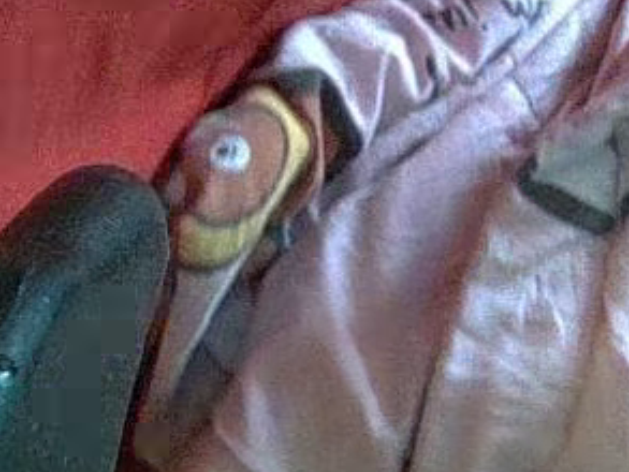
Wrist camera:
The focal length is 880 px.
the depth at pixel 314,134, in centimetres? Approx. 28.0 cm
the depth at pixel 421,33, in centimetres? Approx. 32.9 cm
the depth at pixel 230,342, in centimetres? Approx. 31.4 cm
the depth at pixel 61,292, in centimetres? Approx. 7.6 cm
